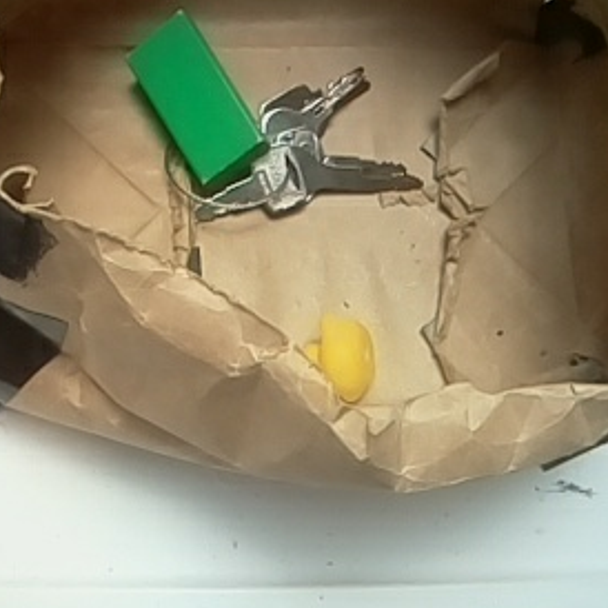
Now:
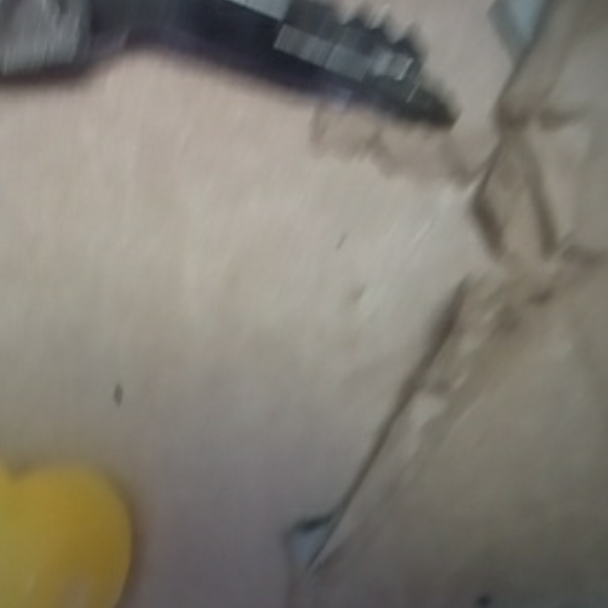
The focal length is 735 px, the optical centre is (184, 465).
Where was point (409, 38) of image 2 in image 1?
[400, 165]
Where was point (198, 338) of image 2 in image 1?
[366, 275]
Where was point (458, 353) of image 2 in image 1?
[453, 245]
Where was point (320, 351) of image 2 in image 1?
[408, 267]
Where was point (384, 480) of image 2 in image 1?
[446, 298]
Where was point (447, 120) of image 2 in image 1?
[420, 185]
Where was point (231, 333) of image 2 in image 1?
[377, 270]
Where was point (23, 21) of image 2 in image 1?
[285, 193]
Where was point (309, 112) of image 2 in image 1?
[376, 197]
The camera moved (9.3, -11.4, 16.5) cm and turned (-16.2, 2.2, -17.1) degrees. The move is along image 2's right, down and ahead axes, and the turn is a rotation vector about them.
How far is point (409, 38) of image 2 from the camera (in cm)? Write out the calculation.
In image 1: (400, 165)
Lens distortion: too large to triangulate
Depth ~ 9.2 cm
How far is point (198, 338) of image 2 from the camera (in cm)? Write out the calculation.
In image 1: (366, 275)
Lens distortion: small
Corrected for the turn = (366, 275) rotated by (16.2, -2.2, 17.1) degrees = (440, 104)
Parallax in x = 440 - 198 = 242 px
Pixels from centre = 440 - 184 = 256 px
Depth = (focal length * move right - pixels from centre * move ahead) / parallax = (735 * 9.3 - 256 * 16.5) / 242 = (6835.5 - 4224) / 242 = 2611.5 / 242 = 10.8 cm
